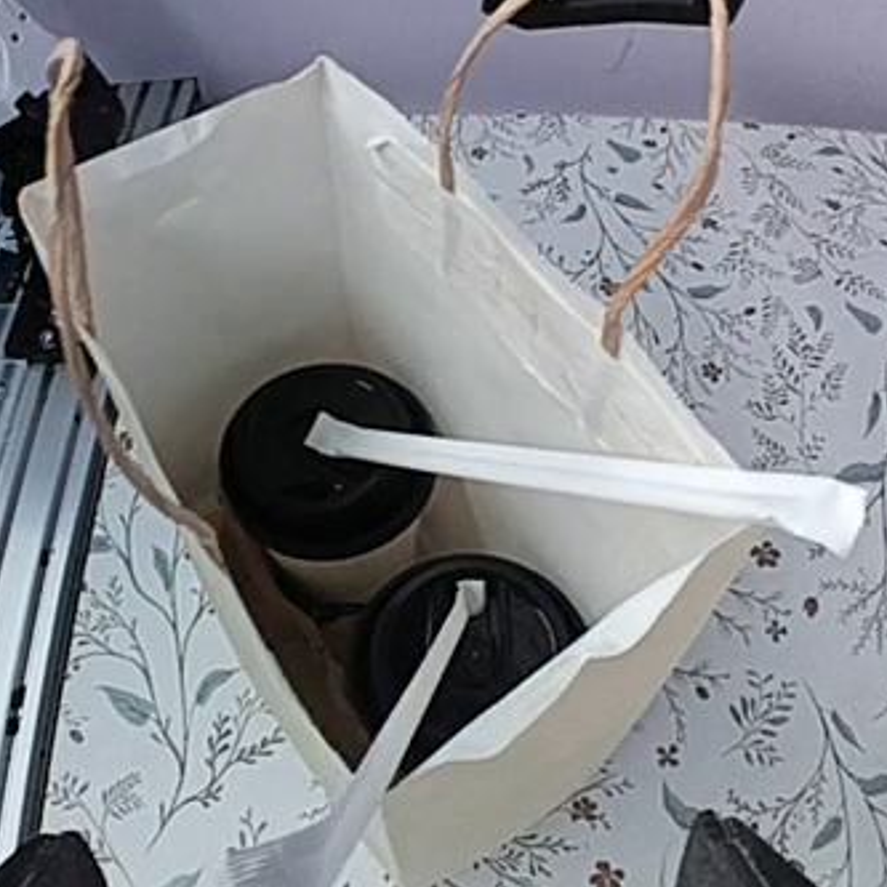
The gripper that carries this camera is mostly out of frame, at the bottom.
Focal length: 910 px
Prompt: how far forward must the claw go to be level with the cream paper bag near 315,222
Round it. Write numbers in words.
Response: twenty-seven centimetres

Prompt: Would the gripper have to move left or right to meet the cream paper bag near 315,222?
Response: left

